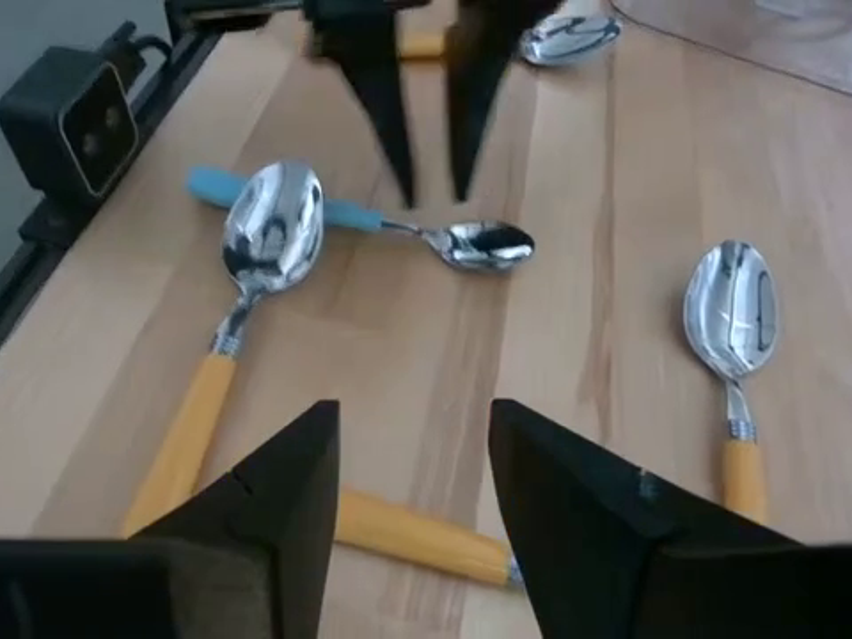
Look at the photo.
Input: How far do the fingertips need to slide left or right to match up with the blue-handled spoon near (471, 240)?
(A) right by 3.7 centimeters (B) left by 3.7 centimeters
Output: (A) right by 3.7 centimeters
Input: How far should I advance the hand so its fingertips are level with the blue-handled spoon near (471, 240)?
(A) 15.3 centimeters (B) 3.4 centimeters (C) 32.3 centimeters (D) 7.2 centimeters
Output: (A) 15.3 centimeters
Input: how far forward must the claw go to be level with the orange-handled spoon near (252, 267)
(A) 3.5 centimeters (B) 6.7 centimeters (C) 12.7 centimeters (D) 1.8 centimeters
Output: (C) 12.7 centimeters
